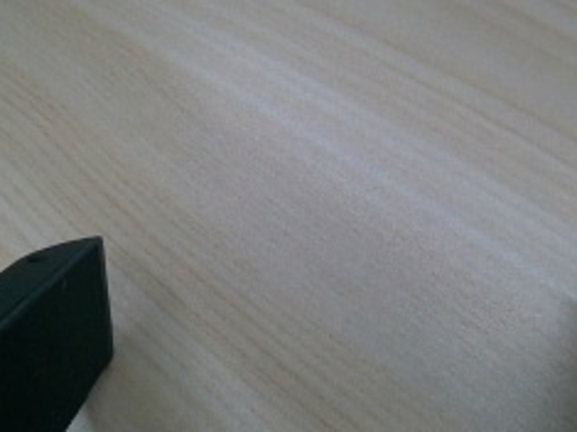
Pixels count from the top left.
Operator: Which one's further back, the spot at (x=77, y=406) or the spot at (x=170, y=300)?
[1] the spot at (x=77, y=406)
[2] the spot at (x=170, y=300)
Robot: 2
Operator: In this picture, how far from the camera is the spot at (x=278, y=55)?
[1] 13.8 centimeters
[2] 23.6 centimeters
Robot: 1
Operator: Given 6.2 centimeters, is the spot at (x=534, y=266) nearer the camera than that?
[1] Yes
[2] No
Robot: 2
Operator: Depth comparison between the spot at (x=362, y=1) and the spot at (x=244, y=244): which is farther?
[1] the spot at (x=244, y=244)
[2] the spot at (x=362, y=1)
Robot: 2
